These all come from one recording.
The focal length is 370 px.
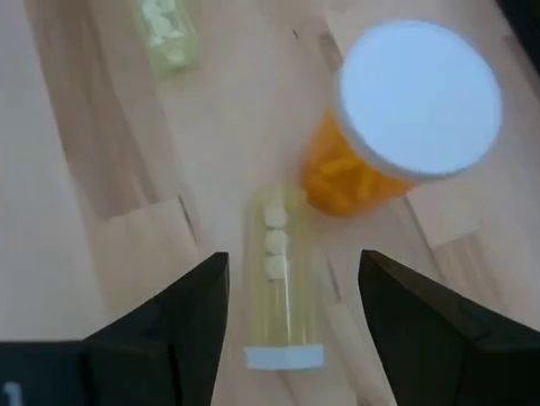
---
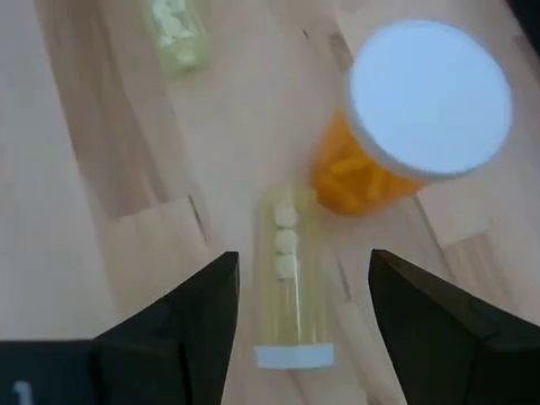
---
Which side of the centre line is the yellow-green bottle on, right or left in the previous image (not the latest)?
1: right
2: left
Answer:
2
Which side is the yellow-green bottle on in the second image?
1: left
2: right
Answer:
1
